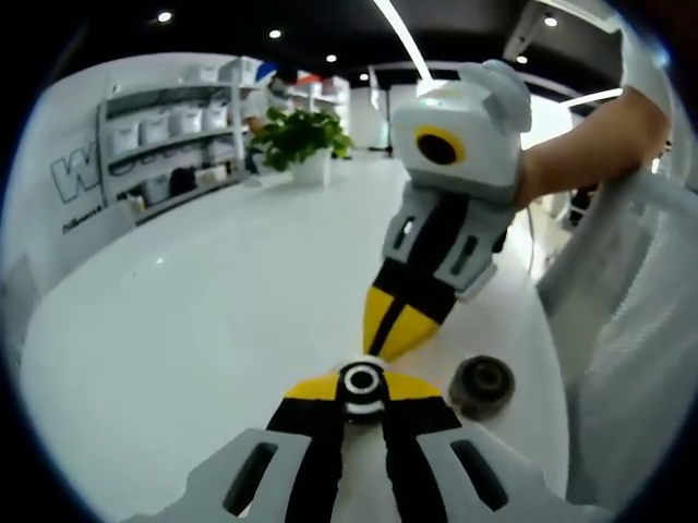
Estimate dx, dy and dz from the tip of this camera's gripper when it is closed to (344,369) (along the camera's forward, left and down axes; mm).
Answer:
(8, 11, 0)

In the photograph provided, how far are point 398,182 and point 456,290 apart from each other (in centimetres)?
70.9

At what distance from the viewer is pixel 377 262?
279 mm

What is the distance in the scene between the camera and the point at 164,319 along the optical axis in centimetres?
18.7

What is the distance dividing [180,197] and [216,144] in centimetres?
104.0

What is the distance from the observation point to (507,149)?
3.51 inches

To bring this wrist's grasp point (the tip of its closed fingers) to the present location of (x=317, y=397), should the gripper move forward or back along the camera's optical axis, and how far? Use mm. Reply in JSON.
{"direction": "back", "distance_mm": 31}

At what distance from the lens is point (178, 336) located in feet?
0.56

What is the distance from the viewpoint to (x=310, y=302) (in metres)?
0.22

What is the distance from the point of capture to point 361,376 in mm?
120

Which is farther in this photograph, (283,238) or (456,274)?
(283,238)

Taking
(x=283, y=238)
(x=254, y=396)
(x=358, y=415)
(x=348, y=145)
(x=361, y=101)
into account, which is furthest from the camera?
(x=361, y=101)

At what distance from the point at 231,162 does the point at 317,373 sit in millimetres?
3026

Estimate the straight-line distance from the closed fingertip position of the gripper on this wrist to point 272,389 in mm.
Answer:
68

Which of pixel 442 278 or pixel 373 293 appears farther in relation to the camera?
pixel 373 293

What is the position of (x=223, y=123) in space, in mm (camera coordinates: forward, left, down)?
(1691, 1333, -1436)

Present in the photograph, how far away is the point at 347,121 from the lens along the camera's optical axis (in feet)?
13.88

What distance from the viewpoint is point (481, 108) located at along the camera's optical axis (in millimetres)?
78

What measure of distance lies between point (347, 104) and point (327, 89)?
896 mm

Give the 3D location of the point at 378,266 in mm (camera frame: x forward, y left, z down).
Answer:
(270, -25, -2)

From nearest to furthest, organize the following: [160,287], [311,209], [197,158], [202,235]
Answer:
[160,287]
[202,235]
[311,209]
[197,158]

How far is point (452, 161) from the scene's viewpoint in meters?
0.11

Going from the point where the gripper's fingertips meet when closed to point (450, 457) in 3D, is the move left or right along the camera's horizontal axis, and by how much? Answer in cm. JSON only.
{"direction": "right", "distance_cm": 2.4}

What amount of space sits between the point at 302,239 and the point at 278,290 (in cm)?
13.4

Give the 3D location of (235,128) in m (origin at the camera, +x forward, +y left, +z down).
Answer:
(1.768, 1.216, -1.394)

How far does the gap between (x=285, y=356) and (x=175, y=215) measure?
2.745ft

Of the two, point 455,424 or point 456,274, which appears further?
point 456,274
